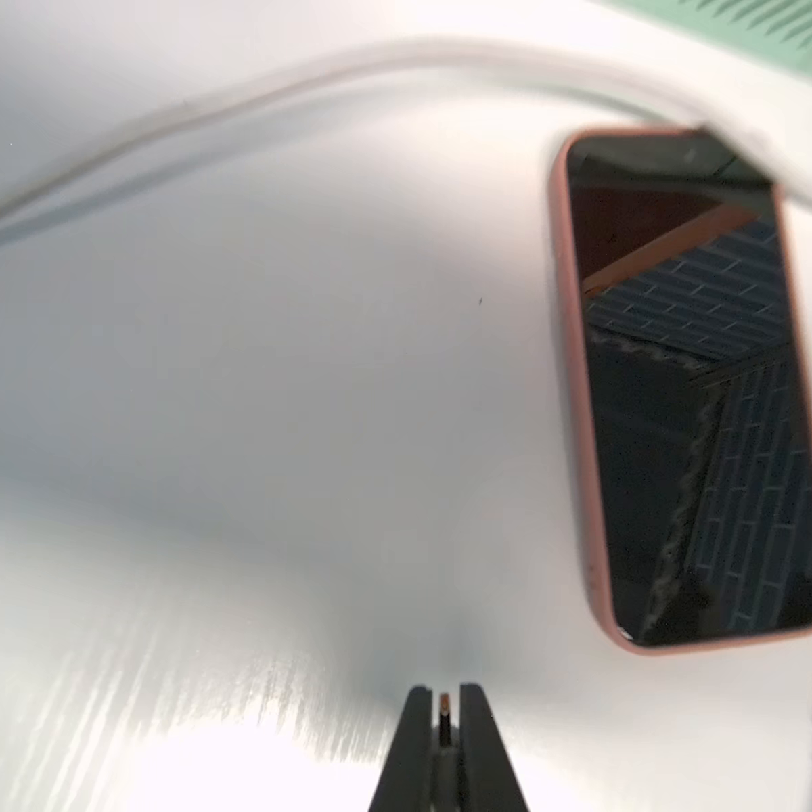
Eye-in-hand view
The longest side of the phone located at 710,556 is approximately 15.0cm.
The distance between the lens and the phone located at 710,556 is 13.3cm.
